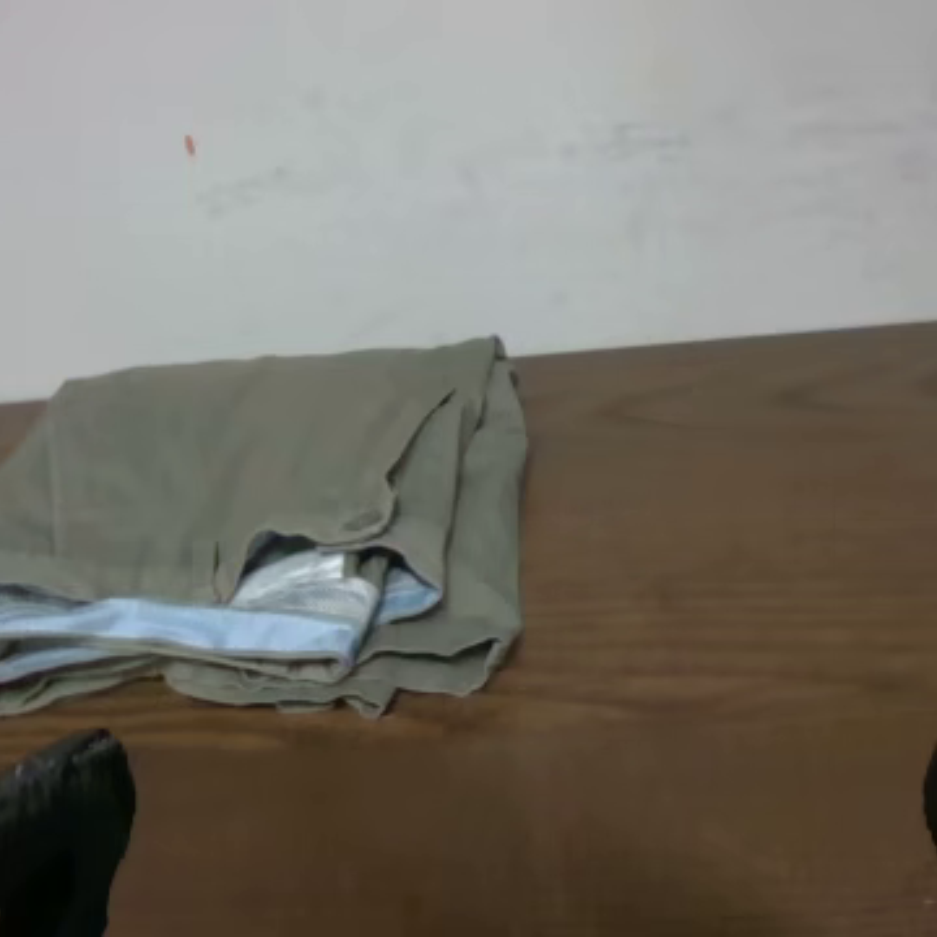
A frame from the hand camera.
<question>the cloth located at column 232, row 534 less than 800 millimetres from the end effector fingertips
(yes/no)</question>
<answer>yes</answer>
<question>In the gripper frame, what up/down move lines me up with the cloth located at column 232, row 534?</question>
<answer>down: 130 millimetres</answer>
